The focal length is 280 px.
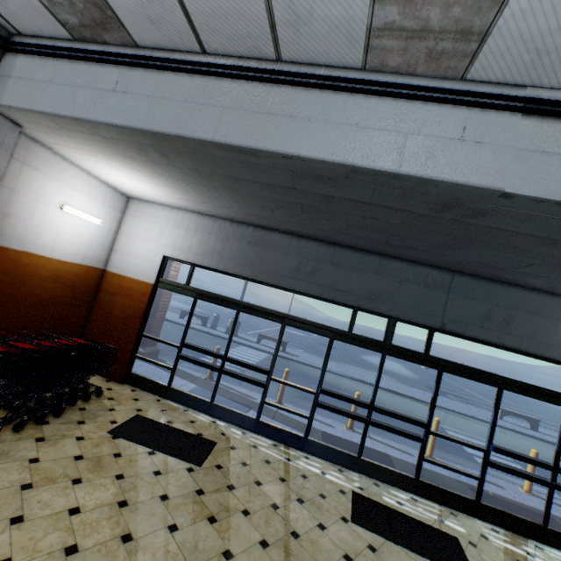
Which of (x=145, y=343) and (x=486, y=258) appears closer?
(x=486, y=258)

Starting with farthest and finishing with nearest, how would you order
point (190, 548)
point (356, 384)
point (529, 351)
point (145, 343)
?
point (356, 384) → point (145, 343) → point (529, 351) → point (190, 548)

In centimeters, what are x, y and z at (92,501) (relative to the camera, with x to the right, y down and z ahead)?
(-200, 235, 298)

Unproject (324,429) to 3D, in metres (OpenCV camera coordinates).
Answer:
(1.04, 3.53, 6.62)

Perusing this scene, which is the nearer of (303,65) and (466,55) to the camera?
(466,55)

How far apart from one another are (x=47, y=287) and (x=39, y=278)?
251mm

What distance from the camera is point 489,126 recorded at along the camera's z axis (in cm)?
251

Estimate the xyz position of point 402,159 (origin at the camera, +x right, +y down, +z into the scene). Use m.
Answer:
(1.14, -1.13, 2.61)

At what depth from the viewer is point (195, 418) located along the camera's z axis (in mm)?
5414

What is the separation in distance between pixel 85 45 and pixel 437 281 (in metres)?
6.33

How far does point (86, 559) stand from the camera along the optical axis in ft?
7.88

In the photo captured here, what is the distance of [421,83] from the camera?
8.77ft

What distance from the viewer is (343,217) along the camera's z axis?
4078 mm

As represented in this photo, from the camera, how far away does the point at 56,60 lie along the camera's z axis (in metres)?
3.50

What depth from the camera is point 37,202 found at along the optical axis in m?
4.73

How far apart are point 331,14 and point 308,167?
3.99ft

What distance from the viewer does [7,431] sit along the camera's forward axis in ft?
12.0

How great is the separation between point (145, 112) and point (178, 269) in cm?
587

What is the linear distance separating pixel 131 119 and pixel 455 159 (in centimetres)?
341

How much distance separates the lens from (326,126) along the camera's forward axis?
278cm

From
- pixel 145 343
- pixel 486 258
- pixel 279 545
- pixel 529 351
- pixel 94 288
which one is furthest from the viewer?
pixel 145 343

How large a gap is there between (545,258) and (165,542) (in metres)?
5.34

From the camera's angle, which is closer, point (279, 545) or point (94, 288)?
point (279, 545)
